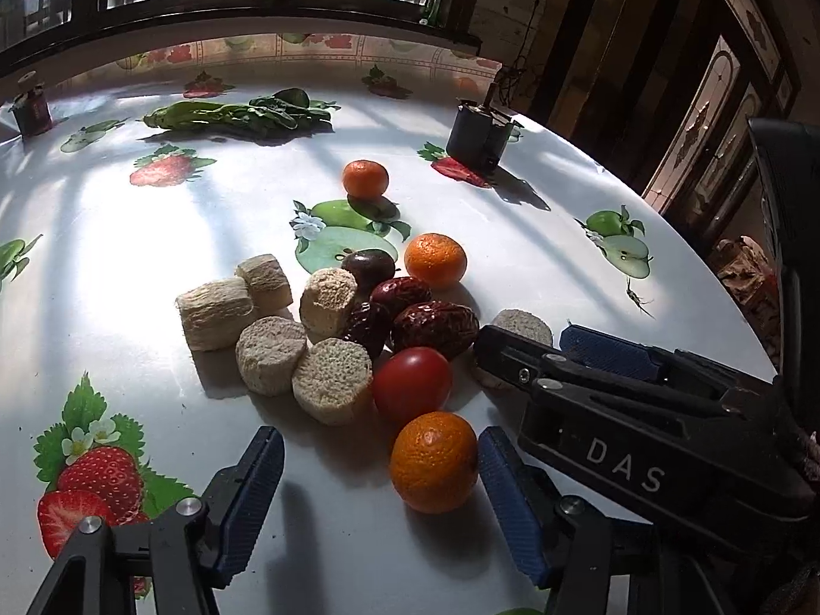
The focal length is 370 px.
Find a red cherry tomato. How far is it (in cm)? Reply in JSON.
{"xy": [413, 384], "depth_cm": 12.7}
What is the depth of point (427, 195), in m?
0.27
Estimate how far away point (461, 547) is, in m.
0.12
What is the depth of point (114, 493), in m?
0.10
